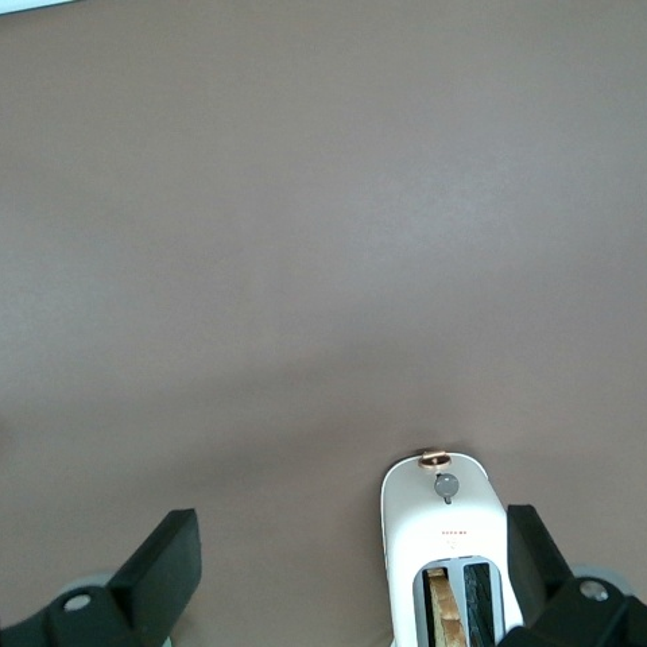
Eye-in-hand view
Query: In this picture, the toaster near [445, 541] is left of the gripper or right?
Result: Right
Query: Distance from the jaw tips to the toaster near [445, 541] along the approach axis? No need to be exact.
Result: 33 cm
